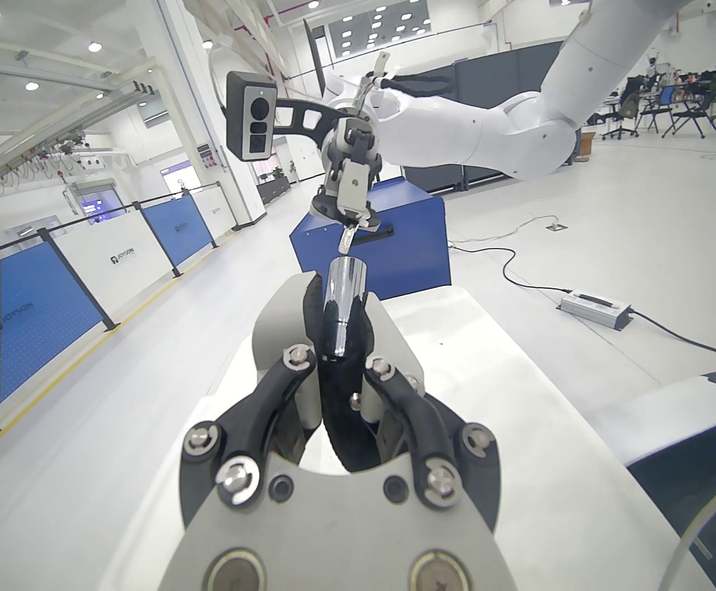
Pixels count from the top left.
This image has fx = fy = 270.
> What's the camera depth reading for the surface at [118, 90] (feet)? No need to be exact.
15 feet
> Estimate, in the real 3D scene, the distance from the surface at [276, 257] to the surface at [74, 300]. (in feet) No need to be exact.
7 feet
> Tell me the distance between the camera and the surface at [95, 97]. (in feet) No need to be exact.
15 feet
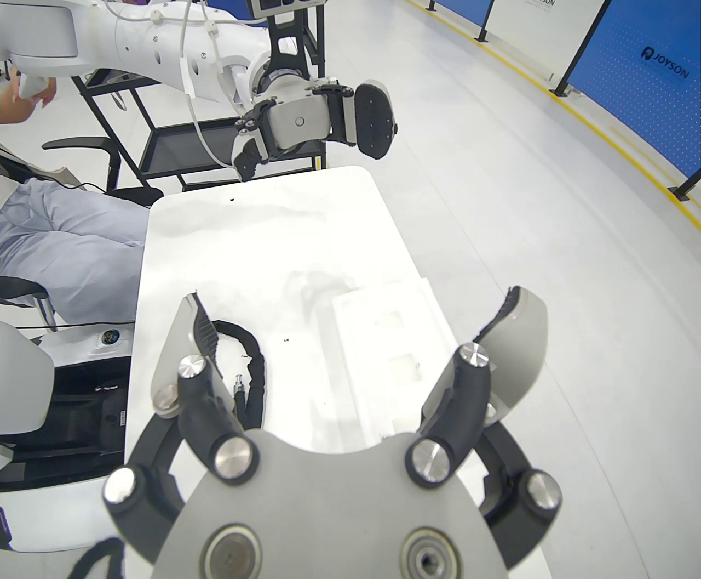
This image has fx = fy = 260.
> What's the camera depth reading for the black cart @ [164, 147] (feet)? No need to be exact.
4 feet
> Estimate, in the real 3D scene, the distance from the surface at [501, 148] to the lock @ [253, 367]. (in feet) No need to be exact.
7 feet
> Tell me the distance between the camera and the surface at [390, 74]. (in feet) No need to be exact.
8 feet
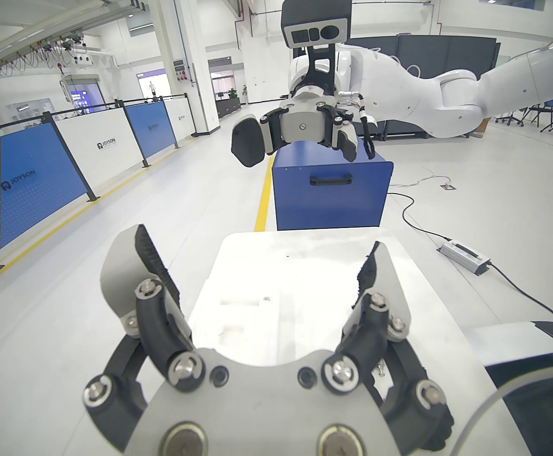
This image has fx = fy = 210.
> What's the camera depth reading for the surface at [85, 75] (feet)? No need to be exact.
17 feet
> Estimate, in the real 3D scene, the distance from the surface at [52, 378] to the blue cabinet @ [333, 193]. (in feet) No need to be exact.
5 feet
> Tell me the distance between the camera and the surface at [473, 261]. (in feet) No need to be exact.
4 feet
